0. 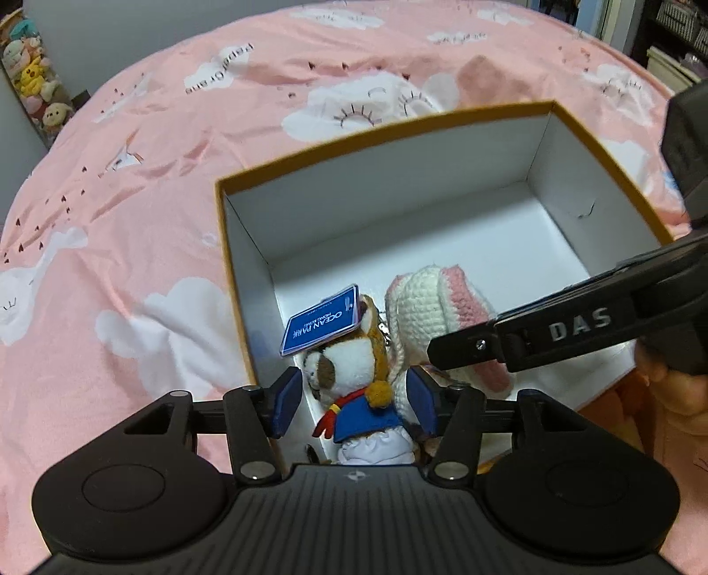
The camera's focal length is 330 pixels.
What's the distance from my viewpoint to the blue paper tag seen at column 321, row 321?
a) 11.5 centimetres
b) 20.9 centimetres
b) 20.9 centimetres
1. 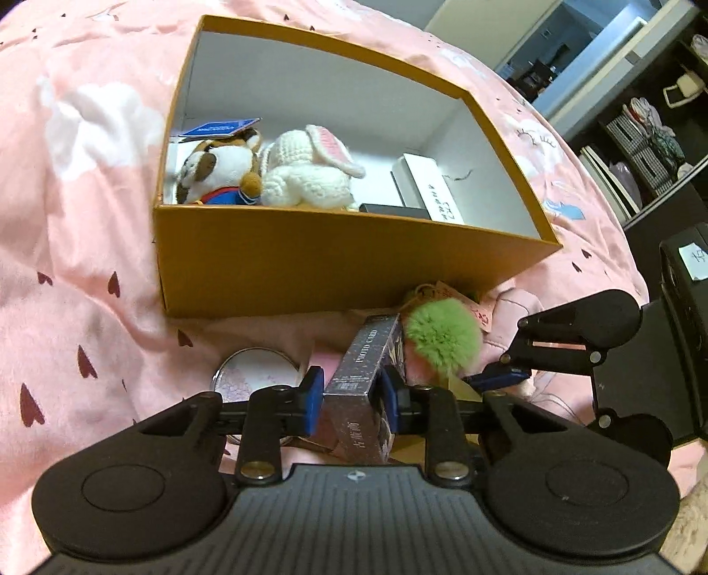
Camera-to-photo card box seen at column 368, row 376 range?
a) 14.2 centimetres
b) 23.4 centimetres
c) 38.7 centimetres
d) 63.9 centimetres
a) 14.2 centimetres
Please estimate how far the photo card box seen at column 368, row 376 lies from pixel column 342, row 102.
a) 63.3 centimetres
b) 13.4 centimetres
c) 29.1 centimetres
c) 29.1 centimetres
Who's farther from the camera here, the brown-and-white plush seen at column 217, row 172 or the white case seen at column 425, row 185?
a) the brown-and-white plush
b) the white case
b) the white case
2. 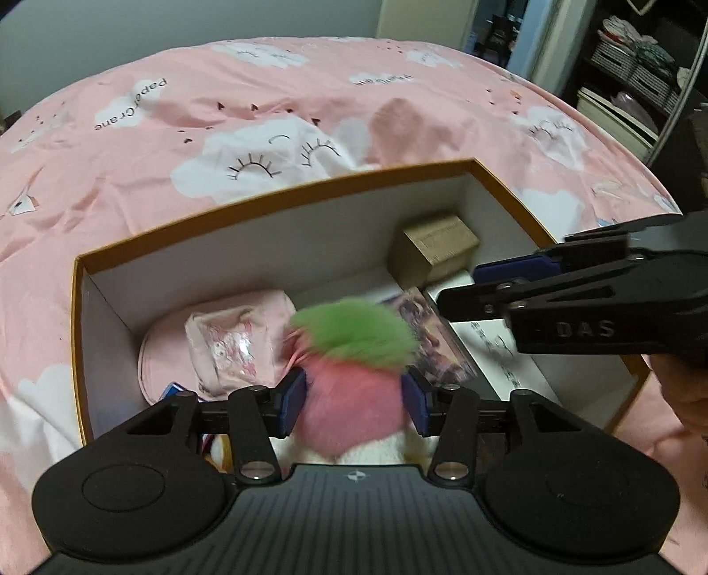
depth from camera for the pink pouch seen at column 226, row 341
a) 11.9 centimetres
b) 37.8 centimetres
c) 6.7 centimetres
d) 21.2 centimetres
d) 21.2 centimetres
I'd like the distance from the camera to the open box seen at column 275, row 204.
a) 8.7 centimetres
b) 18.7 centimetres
b) 18.7 centimetres
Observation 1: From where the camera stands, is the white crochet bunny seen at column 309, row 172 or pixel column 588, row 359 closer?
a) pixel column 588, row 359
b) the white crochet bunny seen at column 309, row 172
a) pixel column 588, row 359
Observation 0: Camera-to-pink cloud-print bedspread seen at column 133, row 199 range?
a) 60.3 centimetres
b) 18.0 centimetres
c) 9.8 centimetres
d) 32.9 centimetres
d) 32.9 centimetres
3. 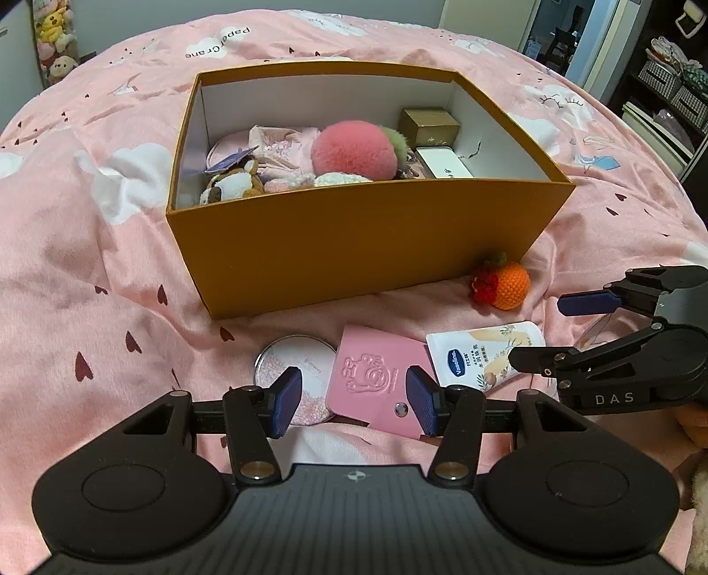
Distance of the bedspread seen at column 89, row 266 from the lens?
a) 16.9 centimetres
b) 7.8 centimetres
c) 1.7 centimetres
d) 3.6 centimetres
a) 16.9 centimetres
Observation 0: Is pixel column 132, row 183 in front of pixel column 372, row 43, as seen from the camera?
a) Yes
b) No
a) Yes
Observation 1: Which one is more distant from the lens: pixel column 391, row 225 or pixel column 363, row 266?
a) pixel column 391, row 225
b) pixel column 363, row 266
b) pixel column 363, row 266
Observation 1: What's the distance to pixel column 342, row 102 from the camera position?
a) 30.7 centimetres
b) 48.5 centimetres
a) 30.7 centimetres
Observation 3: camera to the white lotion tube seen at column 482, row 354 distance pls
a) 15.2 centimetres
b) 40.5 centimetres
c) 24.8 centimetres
c) 24.8 centimetres
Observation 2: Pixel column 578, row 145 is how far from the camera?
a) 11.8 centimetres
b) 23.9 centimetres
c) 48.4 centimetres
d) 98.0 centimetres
c) 48.4 centimetres
